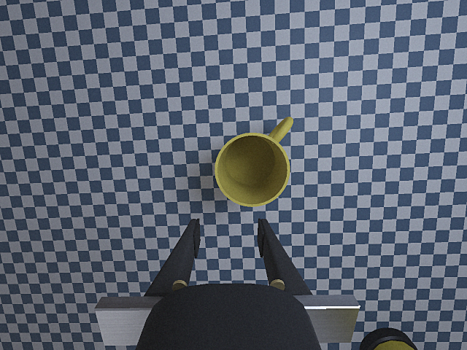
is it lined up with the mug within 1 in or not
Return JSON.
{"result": false}
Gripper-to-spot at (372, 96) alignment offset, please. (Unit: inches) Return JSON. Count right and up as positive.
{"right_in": 8.3, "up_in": 3.1}
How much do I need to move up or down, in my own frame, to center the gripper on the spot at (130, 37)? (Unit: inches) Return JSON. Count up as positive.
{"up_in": 6.3}
